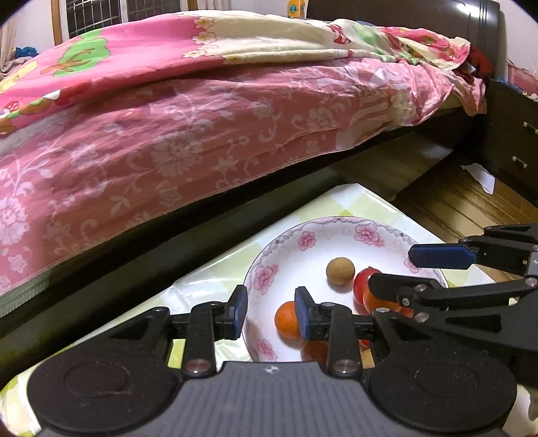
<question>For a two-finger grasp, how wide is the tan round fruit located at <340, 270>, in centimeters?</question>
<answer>2.7 centimeters</answer>
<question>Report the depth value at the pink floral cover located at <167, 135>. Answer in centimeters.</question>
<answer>17.9 centimeters</answer>
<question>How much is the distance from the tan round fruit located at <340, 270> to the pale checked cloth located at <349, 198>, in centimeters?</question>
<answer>12.6 centimeters</answer>
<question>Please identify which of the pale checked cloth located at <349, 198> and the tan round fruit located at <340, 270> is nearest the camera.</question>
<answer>the tan round fruit</answer>
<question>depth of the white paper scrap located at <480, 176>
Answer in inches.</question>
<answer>34.2 inches</answer>
